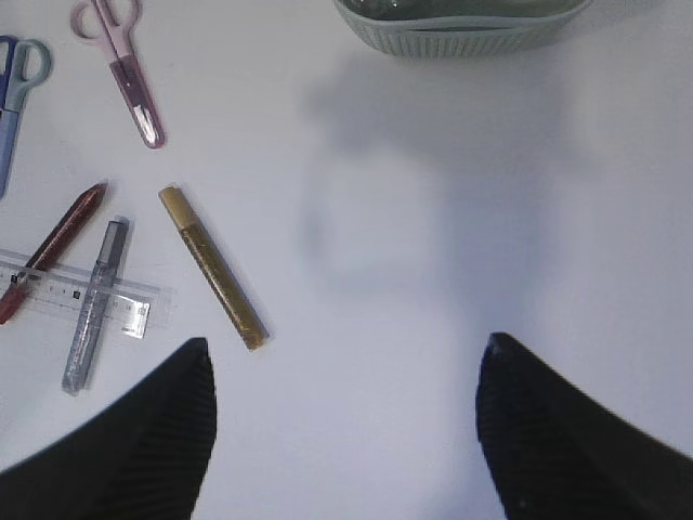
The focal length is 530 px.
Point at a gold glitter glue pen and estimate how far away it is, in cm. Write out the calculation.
Pixel: (222, 281)
Edge pixels: (167, 188), (260, 344)
Span in pixels = sqrt((260 - 167)^2 + (344 - 188)^2) = 182 px
Actual span ≈ 12.9 cm
Distance = focal length * actual span / span in pixels = 530 * 12.9 / 182 = 37.6 cm
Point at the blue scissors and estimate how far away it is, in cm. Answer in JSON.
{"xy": [15, 86], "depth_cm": 39.9}
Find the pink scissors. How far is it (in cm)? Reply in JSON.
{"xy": [112, 38], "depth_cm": 39.1}
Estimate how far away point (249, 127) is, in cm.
38.1
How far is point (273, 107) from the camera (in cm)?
37.9
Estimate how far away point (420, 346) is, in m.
0.365
